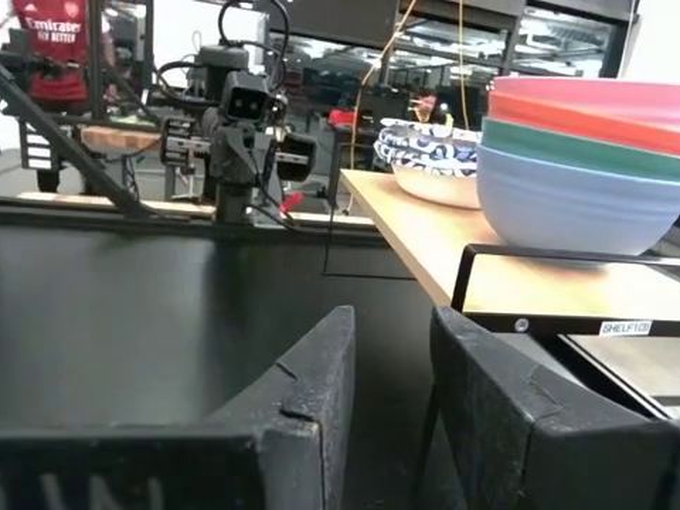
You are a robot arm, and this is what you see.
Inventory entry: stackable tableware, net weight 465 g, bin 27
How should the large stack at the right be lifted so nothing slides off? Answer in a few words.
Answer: Gently, keeping it level
Checking: how far is the plain bowls near column 604, row 163 from my camera right now (inches)? Round it. Leave out the unit.
Answer: 10
How much further from the lens than point column 567, row 102 is point column 98, row 166 (inches)? Round it. Leave out the unit.
Answer: 17
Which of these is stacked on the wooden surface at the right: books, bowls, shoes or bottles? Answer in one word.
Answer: Bowls
which one closer to camera, point column 330, row 72 or point column 577, row 237?
Answer: point column 577, row 237
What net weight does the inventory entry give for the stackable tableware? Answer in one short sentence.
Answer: The net weight is 465 g.
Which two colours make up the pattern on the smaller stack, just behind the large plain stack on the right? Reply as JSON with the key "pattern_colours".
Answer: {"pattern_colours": ["blue", "white"]}
Distance from camera: which is greater, point column 71, row 405 or point column 471, row 428?
Answer: point column 71, row 405
